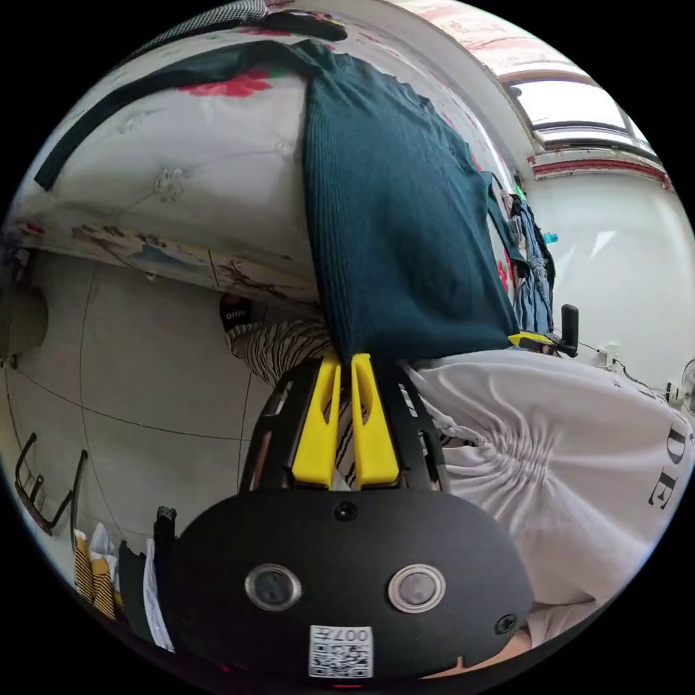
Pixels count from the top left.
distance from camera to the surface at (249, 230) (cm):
14.2
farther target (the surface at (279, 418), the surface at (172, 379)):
surface at (172, 379)
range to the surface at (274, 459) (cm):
6.3
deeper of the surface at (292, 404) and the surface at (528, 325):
surface at (528, 325)
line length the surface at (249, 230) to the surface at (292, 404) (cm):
15.0
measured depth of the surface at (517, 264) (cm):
54.1
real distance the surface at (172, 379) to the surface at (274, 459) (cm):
89.6
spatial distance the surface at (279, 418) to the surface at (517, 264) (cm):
85.4
